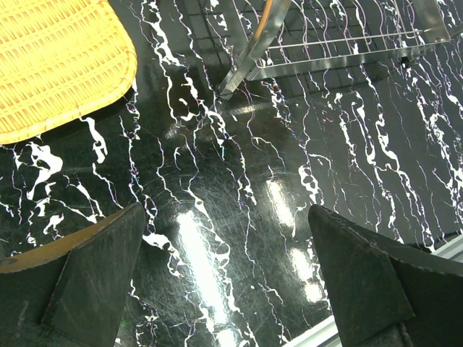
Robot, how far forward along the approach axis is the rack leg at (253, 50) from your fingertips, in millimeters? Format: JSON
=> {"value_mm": 189}
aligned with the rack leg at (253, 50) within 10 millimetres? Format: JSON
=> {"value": false}
